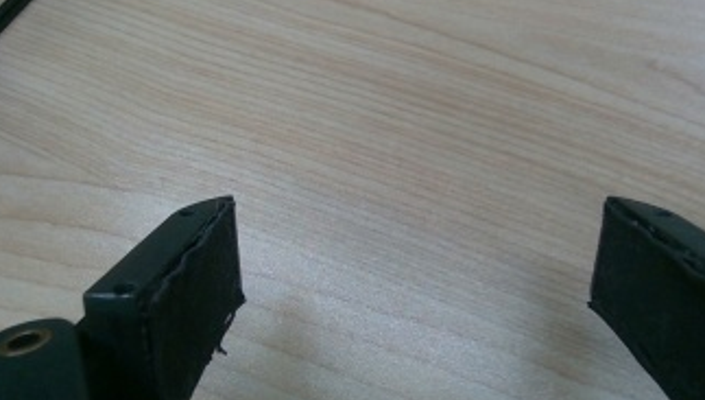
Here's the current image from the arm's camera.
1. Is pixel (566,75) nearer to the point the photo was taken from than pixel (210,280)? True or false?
False
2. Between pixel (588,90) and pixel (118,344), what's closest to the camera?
Pixel (118,344)
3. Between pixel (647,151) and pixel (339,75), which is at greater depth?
Pixel (339,75)
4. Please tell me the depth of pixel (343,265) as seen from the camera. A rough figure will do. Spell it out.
Twelve centimetres
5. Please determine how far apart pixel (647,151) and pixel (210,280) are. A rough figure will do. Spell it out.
Twelve centimetres
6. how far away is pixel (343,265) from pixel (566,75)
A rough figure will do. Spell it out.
Nine centimetres
